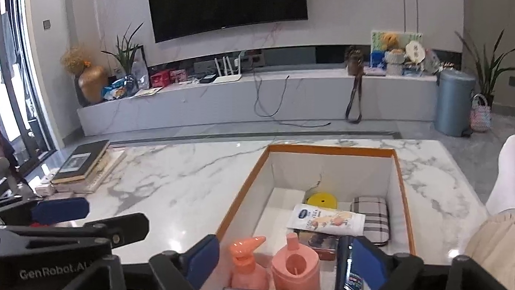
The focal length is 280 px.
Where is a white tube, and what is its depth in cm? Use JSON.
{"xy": [328, 218], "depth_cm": 40.4}
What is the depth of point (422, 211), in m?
0.461
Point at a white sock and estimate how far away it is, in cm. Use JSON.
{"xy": [509, 177], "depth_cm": 40.7}
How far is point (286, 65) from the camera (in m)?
1.983
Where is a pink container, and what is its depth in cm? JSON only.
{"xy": [294, 266], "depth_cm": 32.3}
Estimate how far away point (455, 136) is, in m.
1.572
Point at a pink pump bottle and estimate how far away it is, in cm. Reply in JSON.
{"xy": [248, 266], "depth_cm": 30.4}
